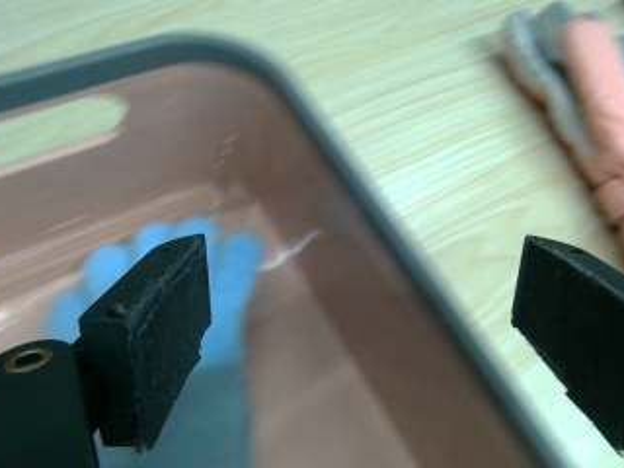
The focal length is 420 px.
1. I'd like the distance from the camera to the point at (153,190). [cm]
20.5 cm
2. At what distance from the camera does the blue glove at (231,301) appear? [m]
0.173 m
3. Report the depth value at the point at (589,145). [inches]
10.0 in
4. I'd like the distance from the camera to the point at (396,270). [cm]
13.6 cm
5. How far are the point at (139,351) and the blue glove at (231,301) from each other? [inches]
4.2 in
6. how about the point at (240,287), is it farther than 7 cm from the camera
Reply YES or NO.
YES
